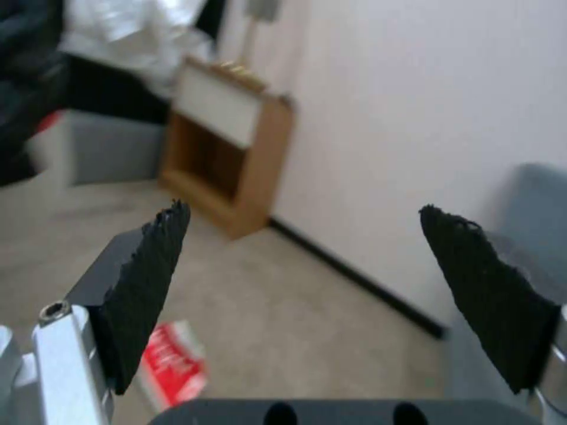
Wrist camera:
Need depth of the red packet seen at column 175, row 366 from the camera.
Roughly 54.9 cm
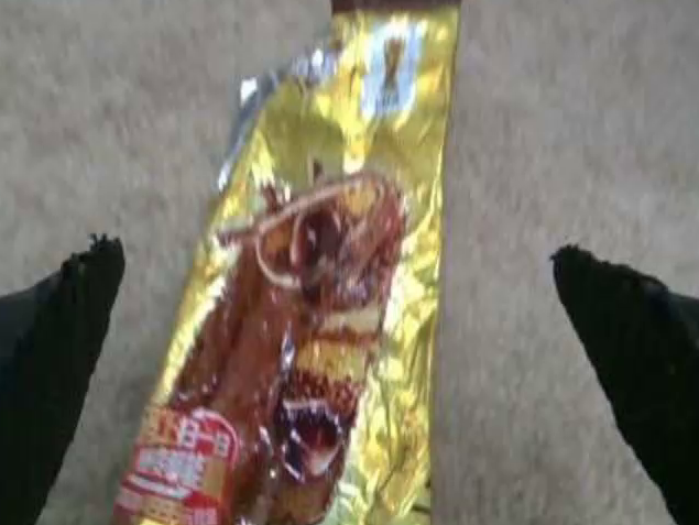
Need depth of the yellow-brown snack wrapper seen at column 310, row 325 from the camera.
Roughly 15.3 cm
